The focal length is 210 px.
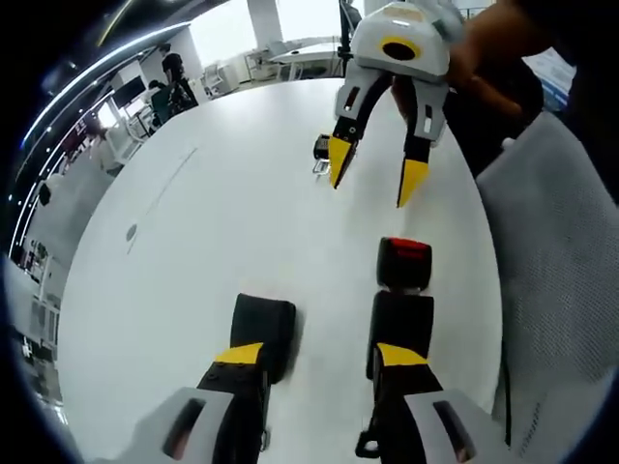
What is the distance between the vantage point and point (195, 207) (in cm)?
27.4

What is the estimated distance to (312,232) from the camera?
224mm

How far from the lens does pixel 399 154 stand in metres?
0.276

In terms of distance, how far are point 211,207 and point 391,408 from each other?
306 millimetres

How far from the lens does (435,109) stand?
0.418ft

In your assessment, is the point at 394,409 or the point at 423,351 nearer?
the point at 394,409

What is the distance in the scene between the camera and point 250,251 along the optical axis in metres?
0.222

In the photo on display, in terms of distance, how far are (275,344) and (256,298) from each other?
4.3cm

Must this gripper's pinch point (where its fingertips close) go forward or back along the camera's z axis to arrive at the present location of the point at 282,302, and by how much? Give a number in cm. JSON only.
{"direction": "forward", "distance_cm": 4.7}

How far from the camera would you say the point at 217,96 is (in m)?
2.796

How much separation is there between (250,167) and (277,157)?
0.149 feet

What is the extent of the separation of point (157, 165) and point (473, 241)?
68.8cm

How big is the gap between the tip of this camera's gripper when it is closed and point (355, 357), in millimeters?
62

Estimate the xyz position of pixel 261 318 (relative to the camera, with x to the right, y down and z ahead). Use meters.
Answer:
(-0.047, 0.057, 0.155)

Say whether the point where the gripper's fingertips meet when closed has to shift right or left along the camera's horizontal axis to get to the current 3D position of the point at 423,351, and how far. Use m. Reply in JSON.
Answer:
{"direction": "right", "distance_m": 0.074}

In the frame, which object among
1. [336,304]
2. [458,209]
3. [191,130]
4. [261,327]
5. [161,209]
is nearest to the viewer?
[261,327]

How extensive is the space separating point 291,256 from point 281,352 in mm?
99

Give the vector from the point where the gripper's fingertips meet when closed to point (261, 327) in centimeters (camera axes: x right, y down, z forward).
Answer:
(-5.0, 0.5, 3.7)

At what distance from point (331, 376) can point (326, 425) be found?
1.97 inches

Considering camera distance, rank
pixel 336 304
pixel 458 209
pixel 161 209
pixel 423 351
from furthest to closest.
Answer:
pixel 161 209
pixel 458 209
pixel 336 304
pixel 423 351

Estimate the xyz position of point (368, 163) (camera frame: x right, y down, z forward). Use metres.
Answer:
(0.070, -0.121, 0.270)

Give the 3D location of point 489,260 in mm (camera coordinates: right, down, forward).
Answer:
(199, 14, 180)

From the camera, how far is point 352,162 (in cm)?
27.4

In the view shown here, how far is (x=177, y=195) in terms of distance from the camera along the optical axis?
0.300m

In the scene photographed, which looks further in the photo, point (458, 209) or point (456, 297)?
point (458, 209)

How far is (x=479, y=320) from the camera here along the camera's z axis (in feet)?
0.501

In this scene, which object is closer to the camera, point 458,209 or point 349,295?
point 349,295
